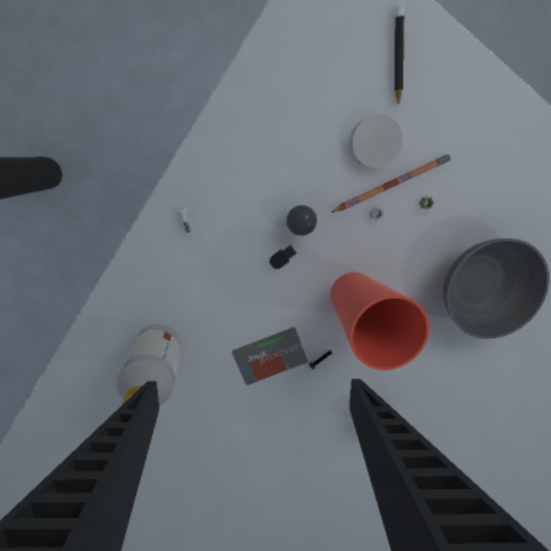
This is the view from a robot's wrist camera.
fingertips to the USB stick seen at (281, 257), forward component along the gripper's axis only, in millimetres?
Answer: 311
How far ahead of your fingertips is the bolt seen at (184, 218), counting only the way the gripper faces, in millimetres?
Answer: 304
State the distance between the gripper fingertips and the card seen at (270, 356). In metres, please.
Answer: 0.361
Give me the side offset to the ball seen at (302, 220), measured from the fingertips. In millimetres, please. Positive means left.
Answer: -53
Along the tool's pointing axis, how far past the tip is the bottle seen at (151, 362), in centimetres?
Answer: 21.9
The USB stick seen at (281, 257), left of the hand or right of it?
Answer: right
